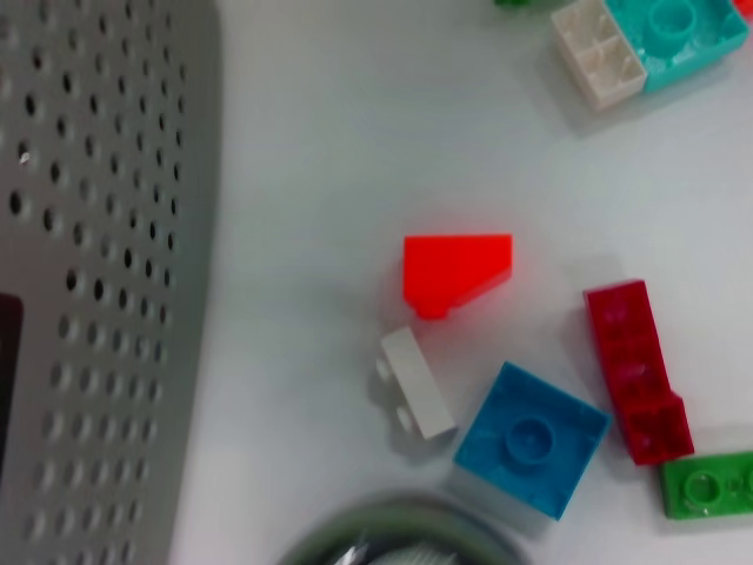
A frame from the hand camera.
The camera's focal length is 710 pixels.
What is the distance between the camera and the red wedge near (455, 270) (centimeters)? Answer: 20.2 cm
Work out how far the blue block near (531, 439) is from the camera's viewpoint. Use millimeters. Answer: 195 mm
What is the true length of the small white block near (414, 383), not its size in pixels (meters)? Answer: 0.031 m
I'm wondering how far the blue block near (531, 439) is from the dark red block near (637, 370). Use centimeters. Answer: 3.4 cm
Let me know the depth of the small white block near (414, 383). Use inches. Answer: 7.8 in
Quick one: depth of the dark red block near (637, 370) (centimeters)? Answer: 19.3 cm
